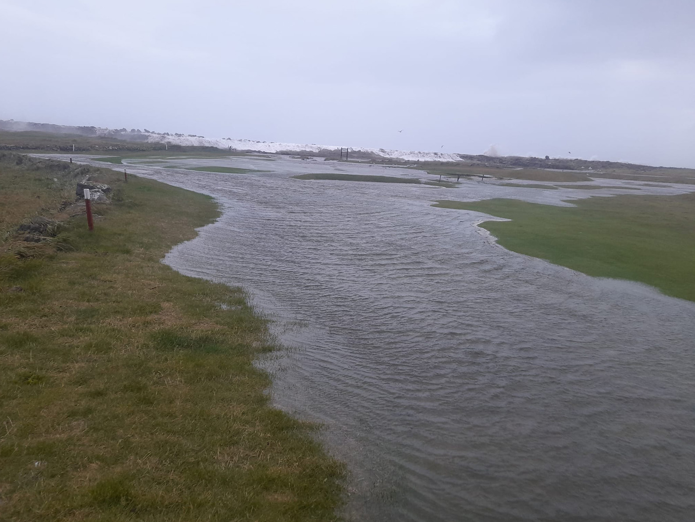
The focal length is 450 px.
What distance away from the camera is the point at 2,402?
704cm

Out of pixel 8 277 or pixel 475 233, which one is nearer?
pixel 8 277

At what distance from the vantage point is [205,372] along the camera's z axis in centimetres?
913

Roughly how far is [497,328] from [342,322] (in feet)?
14.8

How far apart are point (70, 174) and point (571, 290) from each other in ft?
141

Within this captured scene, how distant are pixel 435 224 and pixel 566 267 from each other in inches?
470

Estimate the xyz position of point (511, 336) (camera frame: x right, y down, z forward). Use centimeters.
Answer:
(457, 211, 1249)

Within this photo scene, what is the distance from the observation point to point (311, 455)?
712 centimetres

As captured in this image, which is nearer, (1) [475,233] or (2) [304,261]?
(2) [304,261]

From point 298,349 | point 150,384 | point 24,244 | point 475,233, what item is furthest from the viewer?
point 475,233

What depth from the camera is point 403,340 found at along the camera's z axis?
39.4ft

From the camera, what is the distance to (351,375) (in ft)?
32.9

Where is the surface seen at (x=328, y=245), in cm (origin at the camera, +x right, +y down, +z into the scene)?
(-99, -81, 2295)

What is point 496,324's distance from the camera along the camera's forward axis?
1329cm

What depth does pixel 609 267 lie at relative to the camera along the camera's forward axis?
19630mm

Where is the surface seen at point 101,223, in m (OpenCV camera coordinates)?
(-11.17, -1.71, 20.31)

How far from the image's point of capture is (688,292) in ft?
54.6

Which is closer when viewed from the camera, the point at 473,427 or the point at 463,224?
the point at 473,427

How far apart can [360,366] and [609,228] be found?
1000 inches

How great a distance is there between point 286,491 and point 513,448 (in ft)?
13.4

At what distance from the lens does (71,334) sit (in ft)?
31.9

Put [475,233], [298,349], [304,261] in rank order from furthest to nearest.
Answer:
1. [475,233]
2. [304,261]
3. [298,349]

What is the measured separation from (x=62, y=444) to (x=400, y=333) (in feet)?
27.2
